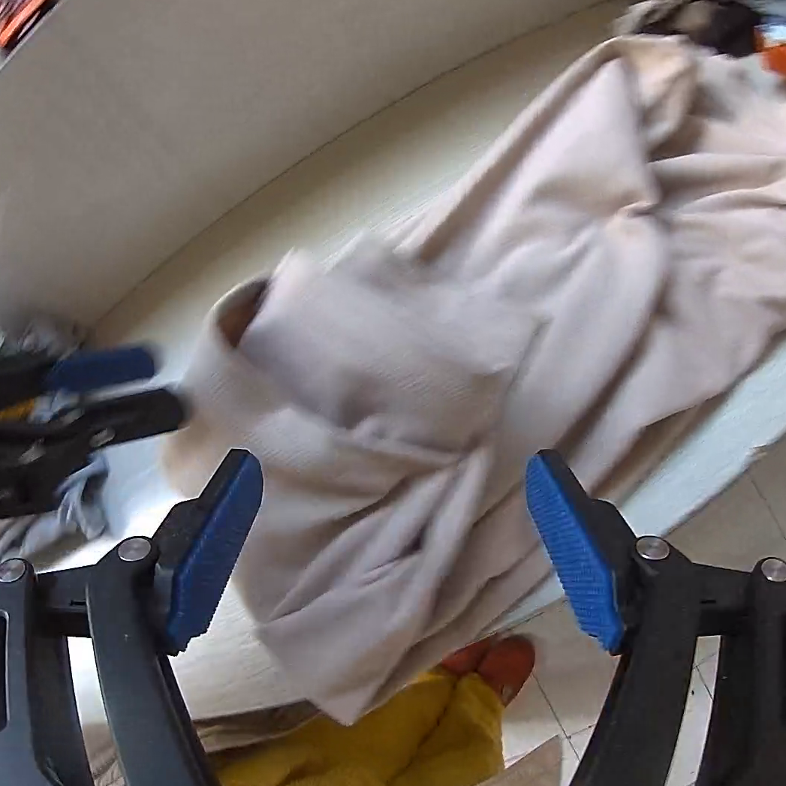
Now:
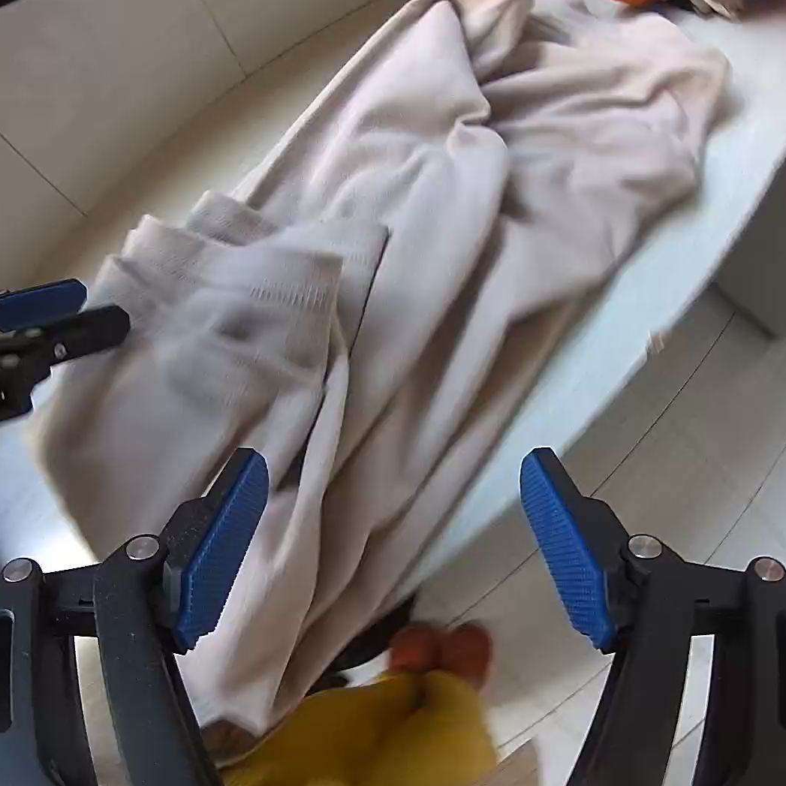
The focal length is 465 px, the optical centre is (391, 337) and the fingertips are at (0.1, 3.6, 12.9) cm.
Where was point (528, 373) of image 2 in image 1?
[641, 469]
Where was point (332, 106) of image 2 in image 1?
[504, 167]
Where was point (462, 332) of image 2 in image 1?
[603, 426]
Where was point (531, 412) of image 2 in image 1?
[636, 502]
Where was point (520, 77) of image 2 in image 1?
[684, 159]
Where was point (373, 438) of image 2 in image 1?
[499, 509]
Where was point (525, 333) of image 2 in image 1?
[650, 436]
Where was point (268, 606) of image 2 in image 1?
[386, 638]
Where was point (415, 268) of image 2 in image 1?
[565, 363]
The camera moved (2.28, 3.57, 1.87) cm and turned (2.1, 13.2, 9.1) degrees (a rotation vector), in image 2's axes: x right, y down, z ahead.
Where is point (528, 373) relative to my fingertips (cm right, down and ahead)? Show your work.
In image 1: (641, 469)
Lens distortion: too large to triangulate
Depth by eye ~ 18.3 cm
Right of the camera ~ 5.6 cm
Down from the camera ~ 1.5 cm
Offset = (right, down, depth) - fingertips = (5.6, 1.5, 18.3) - (0.1, 3.6, 12.9) = (5.5, -2.1, 5.4) cm
If I closed now, would that point be between the fingertips? no
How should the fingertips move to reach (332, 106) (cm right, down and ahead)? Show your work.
In image 1: (504, 167)
Lens distortion: too large to triangulate
Depth by eye ~ 22.4 cm
Right of the camera ~ -3.1 cm
Down from the camera ~ -12.3 cm
Offset = (right, down, depth) - fingertips = (-3.1, -12.3, 22.4) - (0.1, 3.6, 12.9) = (-3.2, -15.9, 9.5) cm
If I closed now, would that point be between the fingertips? no
